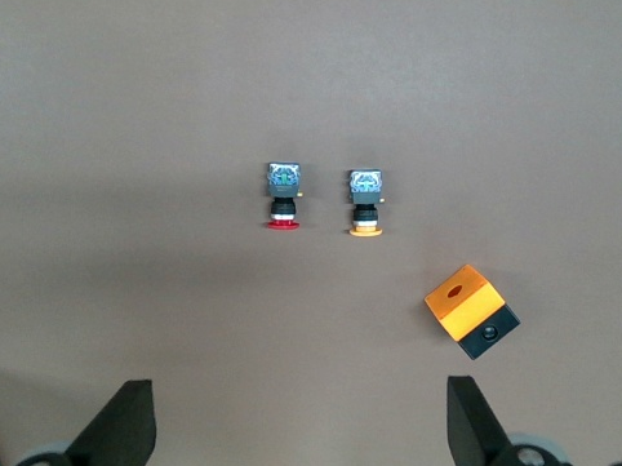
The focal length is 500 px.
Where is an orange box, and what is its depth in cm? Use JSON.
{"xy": [471, 309], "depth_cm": 55.5}
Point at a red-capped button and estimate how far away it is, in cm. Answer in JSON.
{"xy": [281, 196], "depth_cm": 57.1}
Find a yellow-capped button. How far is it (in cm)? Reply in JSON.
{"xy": [365, 202], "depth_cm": 57.6}
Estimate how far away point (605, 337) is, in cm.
65.3
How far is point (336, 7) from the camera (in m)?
0.564
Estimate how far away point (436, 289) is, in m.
0.627
